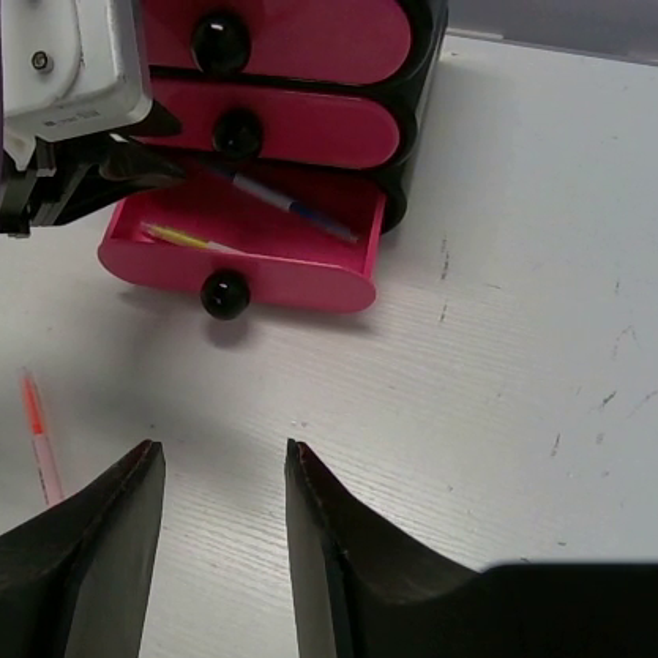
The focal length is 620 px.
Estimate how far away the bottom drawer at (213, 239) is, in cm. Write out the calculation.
Physical size ~ 17.3 cm
Edges: (105, 232), (378, 250)
Apparent size = sqrt((378 - 105)**2 + (250 - 232)**2) = 274 px
Distance from the camera = focal length * physical size / apparent size = 620 * 17.3 / 274 = 39.1 cm
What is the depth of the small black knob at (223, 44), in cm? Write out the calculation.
Physical size ~ 2.9 cm
Edges: (191, 44), (250, 44)
Apparent size = 250 - 191 = 59 px
Distance from the camera = focal length * physical size / apparent size = 620 * 2.9 / 59 = 30.5 cm
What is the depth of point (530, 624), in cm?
3.2
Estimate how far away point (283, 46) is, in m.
0.30
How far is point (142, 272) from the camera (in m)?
0.40
